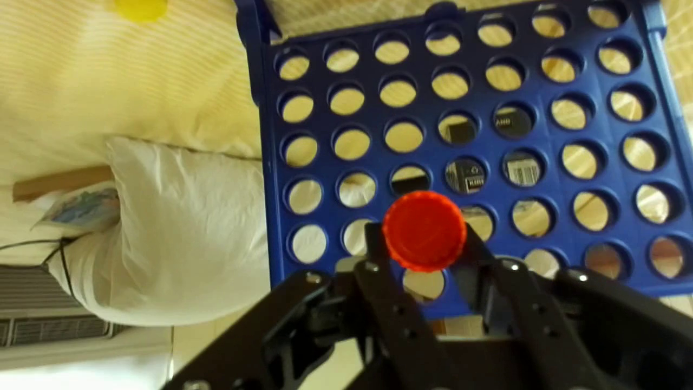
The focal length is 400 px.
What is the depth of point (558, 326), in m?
0.091
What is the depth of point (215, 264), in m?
0.528
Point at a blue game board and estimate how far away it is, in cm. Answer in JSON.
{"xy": [546, 140], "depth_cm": 24.0}
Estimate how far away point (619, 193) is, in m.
0.229
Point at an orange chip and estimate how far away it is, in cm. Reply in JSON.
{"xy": [424, 231], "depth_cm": 15.1}
